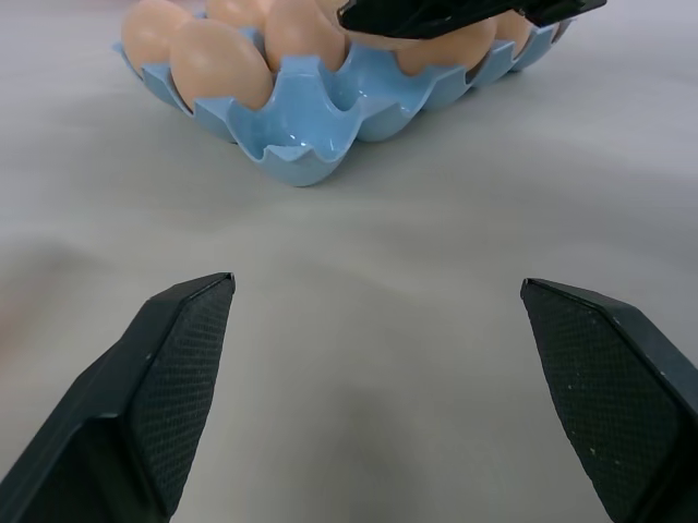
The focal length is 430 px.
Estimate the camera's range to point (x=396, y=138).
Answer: 238mm
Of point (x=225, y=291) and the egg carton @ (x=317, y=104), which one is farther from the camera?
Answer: The egg carton @ (x=317, y=104)
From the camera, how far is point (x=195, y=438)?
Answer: 78mm
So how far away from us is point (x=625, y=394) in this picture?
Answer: 66mm
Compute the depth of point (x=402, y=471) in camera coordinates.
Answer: 113mm
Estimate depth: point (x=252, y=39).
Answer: 230mm
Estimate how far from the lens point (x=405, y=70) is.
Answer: 221mm
